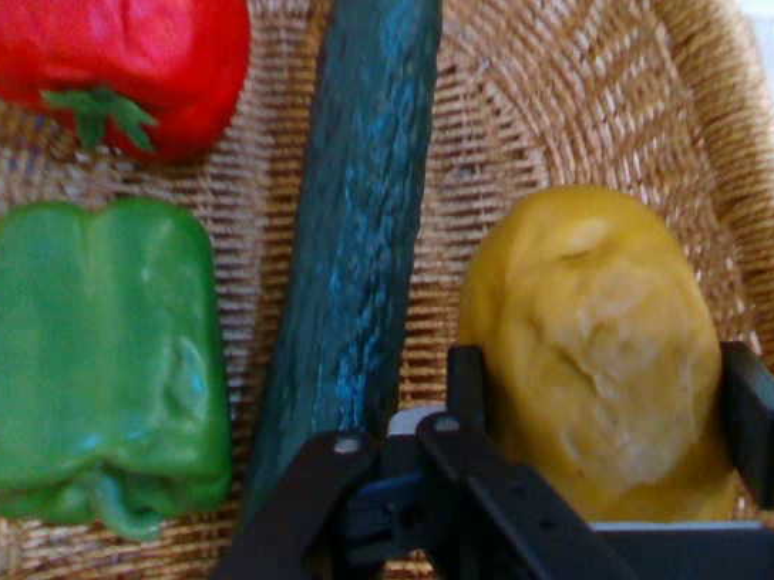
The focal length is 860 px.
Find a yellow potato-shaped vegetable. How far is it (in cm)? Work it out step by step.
Position in the image: (584, 309)
Edge pixels: (487, 369), (718, 344)
Size in the image = sqrt((718 - 487)^2 + (369 - 344)^2) = 232 px
Physical size: about 4.6 cm
Depth = focal length * physical size / size in the image = 860 * 4.6 / 232 = 17.1 cm
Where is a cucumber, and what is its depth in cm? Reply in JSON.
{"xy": [333, 367], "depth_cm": 22.5}
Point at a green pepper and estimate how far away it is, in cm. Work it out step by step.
Position in the image: (105, 424)
Edge pixels: (106, 208), (106, 525)
Size in the image = 525 - 208 = 317 px
Physical size: about 8.0 cm
Depth = focal length * physical size / size in the image = 860 * 8.0 / 317 = 21.7 cm
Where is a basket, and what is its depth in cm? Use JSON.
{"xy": [599, 61], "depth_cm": 29.5}
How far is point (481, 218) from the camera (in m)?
0.295
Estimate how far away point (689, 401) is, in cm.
16.3
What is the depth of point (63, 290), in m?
0.210
